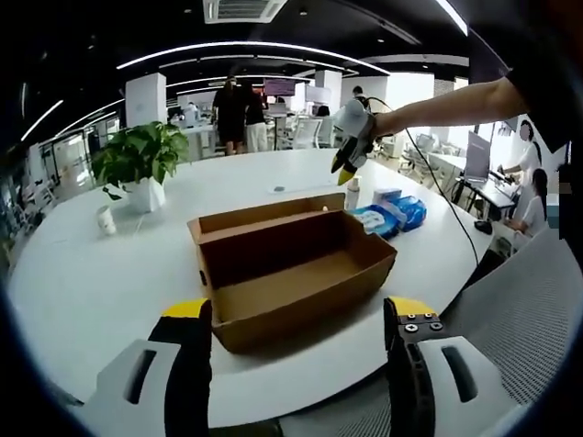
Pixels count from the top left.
Of pixel (307, 285) and pixel (212, 92), the camera is closer to pixel (307, 285).
Between pixel (245, 256) and pixel (316, 109), the one more in the foreground is pixel (245, 256).
The camera is separated from pixel (373, 360) by 0.210m.
